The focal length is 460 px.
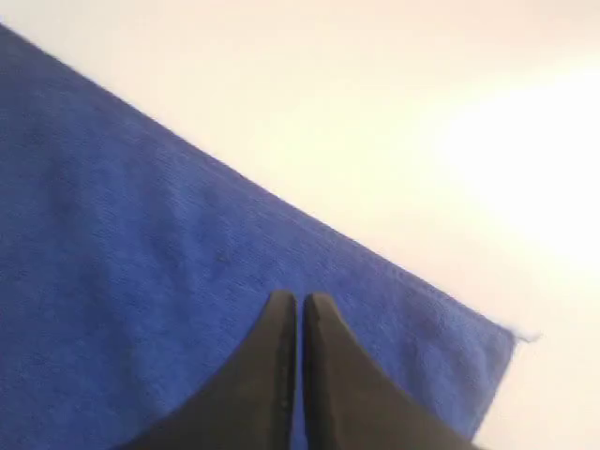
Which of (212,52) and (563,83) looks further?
(563,83)

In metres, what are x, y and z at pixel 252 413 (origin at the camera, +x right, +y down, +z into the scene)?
(-0.007, 0.030, 0.067)

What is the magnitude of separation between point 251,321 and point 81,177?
0.316ft

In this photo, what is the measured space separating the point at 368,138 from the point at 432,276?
78 millimetres

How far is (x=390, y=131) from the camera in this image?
228mm

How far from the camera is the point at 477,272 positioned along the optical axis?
0.245m

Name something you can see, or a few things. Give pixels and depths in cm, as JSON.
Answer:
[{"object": "small white tag", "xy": [525, 335], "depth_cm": 25.5}]

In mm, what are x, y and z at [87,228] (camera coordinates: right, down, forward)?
(-86, 9, 189)

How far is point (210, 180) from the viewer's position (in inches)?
8.08

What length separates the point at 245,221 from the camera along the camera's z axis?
0.211 meters

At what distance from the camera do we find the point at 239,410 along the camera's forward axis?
67 millimetres

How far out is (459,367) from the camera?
0.802 feet

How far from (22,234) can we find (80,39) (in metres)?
0.082

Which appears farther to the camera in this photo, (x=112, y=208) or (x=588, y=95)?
(x=588, y=95)

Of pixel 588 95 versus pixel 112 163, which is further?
pixel 588 95

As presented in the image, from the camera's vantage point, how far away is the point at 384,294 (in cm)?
23.1

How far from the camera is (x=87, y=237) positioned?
190 millimetres

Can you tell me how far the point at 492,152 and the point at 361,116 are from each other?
76 mm
